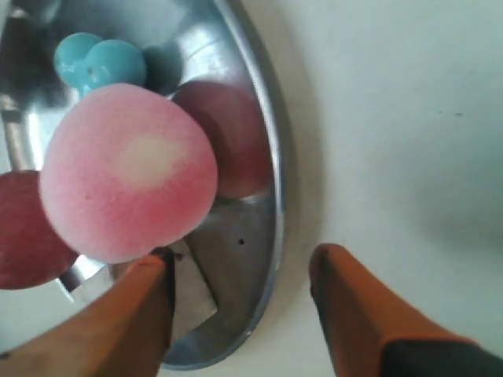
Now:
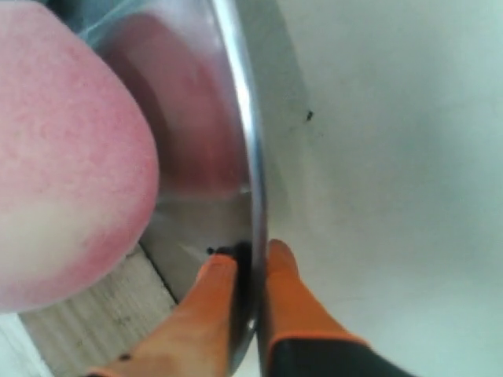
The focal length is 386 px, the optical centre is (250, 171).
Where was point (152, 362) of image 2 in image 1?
on the gripper
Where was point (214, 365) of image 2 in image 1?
on the gripper
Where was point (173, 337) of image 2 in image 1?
on the gripper
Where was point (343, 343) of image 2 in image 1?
on the gripper
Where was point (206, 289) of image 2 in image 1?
on the gripper
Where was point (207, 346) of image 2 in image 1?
on the gripper
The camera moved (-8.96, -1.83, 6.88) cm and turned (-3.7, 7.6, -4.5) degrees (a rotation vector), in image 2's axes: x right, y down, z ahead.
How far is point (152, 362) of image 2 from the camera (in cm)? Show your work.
In image 1: it moves with the camera, so can't triangulate
Depth by eye ≈ 6.1 cm
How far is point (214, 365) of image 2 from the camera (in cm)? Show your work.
In image 1: it moves with the camera, so can't triangulate
Depth by eye ≈ 6.2 cm
